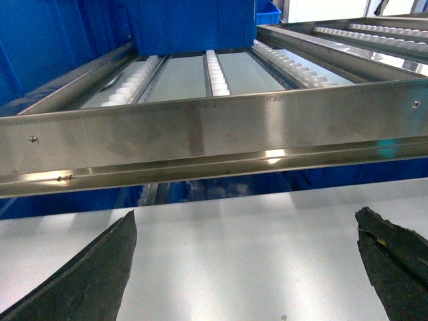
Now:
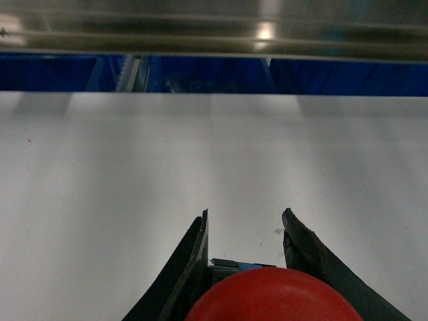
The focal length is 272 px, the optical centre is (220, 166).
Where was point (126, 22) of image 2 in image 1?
[151, 162]
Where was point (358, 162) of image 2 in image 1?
[350, 246]
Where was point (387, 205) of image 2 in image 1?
hidden
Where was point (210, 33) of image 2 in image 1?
[211, 161]
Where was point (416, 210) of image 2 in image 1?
hidden
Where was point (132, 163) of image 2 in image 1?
[158, 265]
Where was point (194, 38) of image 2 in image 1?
[200, 166]
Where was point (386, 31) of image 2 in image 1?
[342, 144]
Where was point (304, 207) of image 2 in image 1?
[306, 293]
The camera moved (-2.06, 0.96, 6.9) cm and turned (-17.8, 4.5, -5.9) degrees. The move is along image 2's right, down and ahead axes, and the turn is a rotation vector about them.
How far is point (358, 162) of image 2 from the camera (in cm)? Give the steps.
Match in image 1: (350, 246)
Lens distortion: small
With the camera's turn undone = (350, 246) rotated by (17.8, -4.5, 5.9) degrees = (315, 169)
Disparity in x = 315 − 358 = -43 px
Pixels from centre = 315 − 220 = 95 px
Depth = (focal length × move right − pixels from centre × move ahead) ÷ disparity = (272 × (-2.06) − 95 × 6.9) ÷ (-43) = (-560.32 − 655.5) ÷ (-43) = -1215.82 ÷ (-43) = 28.3 cm
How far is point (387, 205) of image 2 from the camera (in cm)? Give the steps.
Match in image 1: hidden, so can't triangulate
Estimated depth ≈ 26.3 cm
